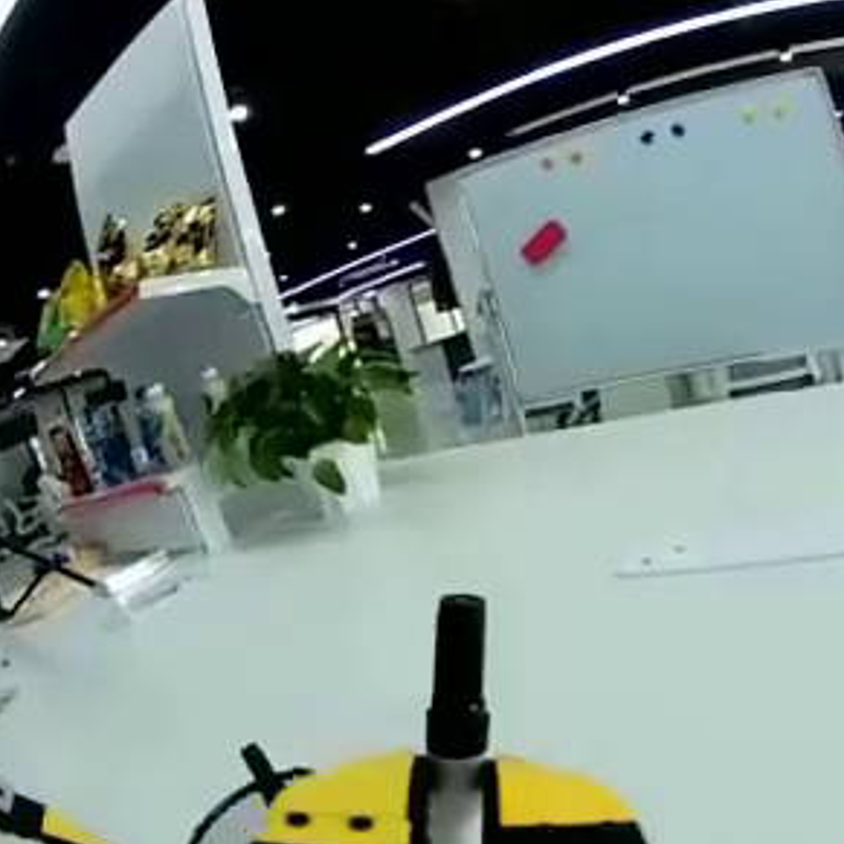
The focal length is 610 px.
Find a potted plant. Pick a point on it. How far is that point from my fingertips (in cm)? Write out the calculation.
Where the fingertips would meet: pixel (514, 711), depth ≈ 12.8 cm
Potted plant: pixel (300, 416), depth ≈ 95.2 cm
Forward = object depth - fingertip depth = 95.2 - 12.8 = 82.4 cm
Right of the fingertips ≈ -27.2 cm
Down from the fingertips ≈ -12.9 cm
Straight-line distance = √(forward² + right² + down²) = √(82.4² + (-27.2)² + (-12.9)²) = 87.7 cm
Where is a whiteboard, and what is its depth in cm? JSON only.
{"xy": [717, 245], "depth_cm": 114.3}
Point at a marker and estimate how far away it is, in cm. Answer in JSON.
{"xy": [453, 720], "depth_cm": 11.5}
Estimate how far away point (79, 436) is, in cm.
133.2
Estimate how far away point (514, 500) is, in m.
0.852
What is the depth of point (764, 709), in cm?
31.3
